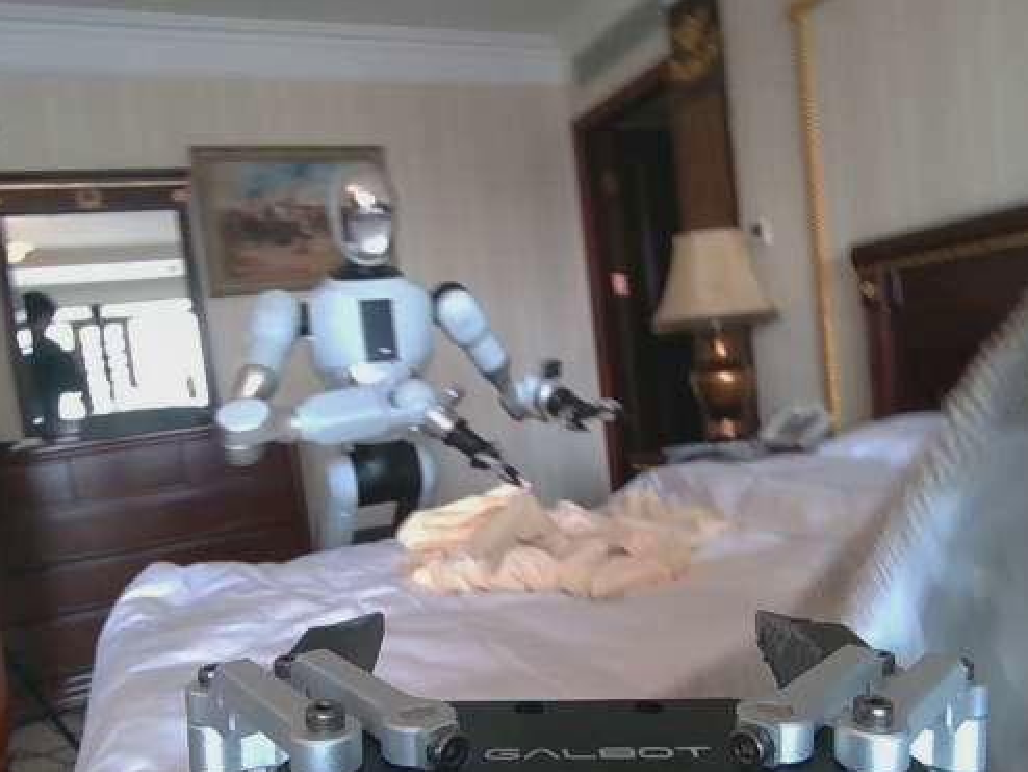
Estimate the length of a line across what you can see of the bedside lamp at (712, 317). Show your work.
Physical span: about 60.7 cm
Endpoints: (700, 404), (726, 227)
Apparent span = sqrt((726 - 700)^2 + (404 - 227)^2) = 179 px
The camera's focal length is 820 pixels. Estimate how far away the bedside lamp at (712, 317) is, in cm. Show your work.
Depth = focal length * physical span / apparent span = 820 * 60.7 / 179 = 278.1 cm
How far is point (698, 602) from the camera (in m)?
1.085
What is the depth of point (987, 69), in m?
2.090
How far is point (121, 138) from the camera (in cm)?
323.7
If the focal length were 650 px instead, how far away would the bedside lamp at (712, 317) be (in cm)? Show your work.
Depth = focal length * physical span / apparent span = 650 * 60.7 / 179 = 220.4 cm
